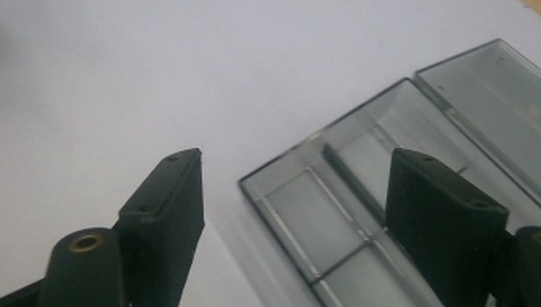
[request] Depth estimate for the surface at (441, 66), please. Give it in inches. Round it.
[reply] 11
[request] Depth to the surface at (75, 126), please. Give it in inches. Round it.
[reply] 9
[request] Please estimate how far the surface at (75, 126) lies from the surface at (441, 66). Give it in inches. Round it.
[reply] 11
